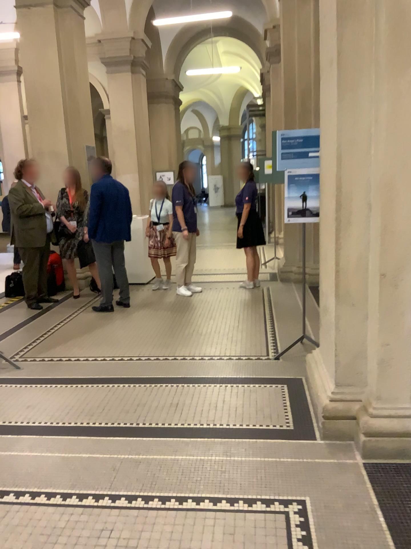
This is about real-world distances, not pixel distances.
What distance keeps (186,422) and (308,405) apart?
767 mm

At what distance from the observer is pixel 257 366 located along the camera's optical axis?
3.58 m

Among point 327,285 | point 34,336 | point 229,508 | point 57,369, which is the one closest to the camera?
point 229,508

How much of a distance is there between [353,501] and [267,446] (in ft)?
1.87

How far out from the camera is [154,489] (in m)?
2.18

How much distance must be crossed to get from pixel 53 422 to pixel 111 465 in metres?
0.66

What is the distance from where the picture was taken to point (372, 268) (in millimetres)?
2311

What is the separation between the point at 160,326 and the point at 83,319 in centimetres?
91

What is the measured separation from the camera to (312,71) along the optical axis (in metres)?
3.00

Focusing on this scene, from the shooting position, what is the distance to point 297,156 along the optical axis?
355 centimetres

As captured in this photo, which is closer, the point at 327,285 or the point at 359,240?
the point at 359,240

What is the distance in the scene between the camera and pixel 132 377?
3523mm

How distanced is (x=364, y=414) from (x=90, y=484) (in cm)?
146

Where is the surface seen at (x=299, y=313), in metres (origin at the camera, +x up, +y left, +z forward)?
(-0.47, -1.01, 4.86)

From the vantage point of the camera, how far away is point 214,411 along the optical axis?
292 cm

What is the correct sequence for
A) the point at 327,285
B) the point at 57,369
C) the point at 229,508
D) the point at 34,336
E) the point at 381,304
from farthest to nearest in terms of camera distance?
1. the point at 34,336
2. the point at 57,369
3. the point at 327,285
4. the point at 381,304
5. the point at 229,508

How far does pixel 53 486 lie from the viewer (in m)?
2.20

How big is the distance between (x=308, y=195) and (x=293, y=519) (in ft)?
7.82

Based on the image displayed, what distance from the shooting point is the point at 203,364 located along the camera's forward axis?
3.67 meters

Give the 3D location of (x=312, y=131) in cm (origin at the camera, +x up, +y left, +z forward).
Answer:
(101, -79, 336)

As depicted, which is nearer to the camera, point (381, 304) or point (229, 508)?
point (229, 508)

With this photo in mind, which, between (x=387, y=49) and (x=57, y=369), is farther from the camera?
(x=57, y=369)

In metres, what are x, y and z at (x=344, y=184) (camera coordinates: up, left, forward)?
(0.44, -0.73, 2.38)
